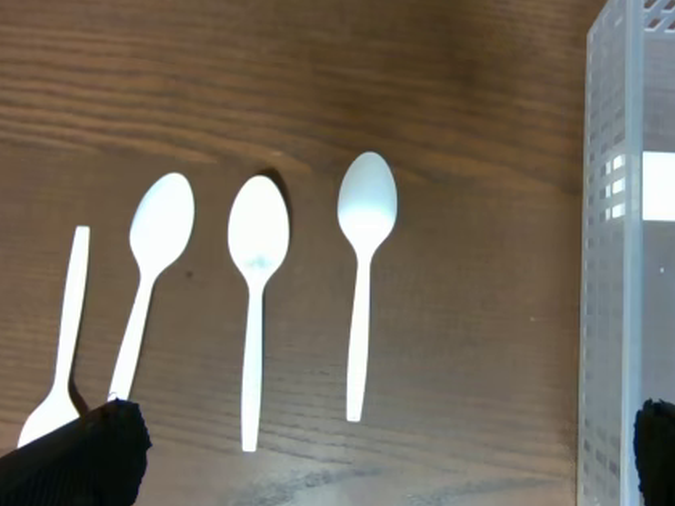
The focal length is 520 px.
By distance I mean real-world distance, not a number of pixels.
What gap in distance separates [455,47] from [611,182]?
14.0cm

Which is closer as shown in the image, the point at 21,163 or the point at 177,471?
the point at 177,471

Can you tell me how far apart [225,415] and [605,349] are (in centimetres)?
22.5

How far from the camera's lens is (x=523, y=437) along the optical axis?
1.034ft

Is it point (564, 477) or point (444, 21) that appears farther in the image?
point (444, 21)

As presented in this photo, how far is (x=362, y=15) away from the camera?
345 mm

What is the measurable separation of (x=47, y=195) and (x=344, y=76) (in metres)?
0.20

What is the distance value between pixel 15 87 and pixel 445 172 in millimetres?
286

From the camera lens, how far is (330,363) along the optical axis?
327mm

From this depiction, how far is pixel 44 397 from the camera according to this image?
33.8 centimetres

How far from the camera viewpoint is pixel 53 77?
0.35 meters

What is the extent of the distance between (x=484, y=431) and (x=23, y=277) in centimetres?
30.4

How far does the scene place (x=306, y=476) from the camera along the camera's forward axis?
0.32 m

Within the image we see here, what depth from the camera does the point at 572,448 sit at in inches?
12.30

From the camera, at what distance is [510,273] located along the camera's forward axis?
32.4cm

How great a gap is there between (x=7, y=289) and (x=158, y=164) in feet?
0.40

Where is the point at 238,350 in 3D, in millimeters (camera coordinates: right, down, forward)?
(-60, 61, 332)

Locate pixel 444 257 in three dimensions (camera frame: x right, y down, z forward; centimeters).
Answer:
(6.8, 0.3, 32.8)

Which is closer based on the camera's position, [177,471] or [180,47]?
[177,471]

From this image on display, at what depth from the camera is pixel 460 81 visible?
337 millimetres

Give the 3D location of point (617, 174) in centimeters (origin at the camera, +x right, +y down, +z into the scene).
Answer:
(14.4, -4.0, 25.4)
